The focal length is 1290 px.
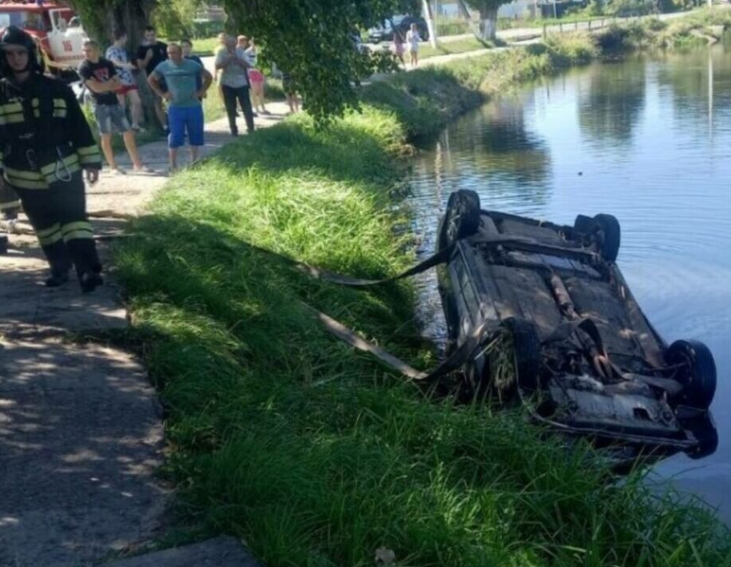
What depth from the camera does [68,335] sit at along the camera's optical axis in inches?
301

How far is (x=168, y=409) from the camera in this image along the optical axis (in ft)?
21.5

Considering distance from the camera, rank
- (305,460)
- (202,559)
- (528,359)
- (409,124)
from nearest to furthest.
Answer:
(202,559), (305,460), (528,359), (409,124)

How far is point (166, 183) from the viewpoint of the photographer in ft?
46.6

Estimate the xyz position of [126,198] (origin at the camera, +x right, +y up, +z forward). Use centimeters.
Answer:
(-257, 92, 1398)

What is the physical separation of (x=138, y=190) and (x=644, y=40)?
42.4 m

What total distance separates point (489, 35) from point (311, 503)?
48741 millimetres

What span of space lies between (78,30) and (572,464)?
80.5ft

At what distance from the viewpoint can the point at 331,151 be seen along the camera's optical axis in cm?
1704

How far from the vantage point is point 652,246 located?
14896mm

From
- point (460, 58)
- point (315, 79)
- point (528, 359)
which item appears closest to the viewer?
point (528, 359)

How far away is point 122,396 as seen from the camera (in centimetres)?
659

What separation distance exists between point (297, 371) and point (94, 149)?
2.10 m

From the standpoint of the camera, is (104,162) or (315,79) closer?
(315,79)

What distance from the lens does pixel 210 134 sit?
20.7 meters

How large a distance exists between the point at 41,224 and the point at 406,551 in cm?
476

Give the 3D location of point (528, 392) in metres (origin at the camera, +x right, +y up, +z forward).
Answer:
(0.99, -0.67, 7.90)

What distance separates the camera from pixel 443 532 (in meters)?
5.22

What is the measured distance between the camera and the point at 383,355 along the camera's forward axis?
8.72 meters

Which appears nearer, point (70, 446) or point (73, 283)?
point (70, 446)

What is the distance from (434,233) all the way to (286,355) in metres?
7.50

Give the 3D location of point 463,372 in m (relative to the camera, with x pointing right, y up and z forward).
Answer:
(0.65, -0.59, 8.48)

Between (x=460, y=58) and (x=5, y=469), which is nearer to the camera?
(x=5, y=469)
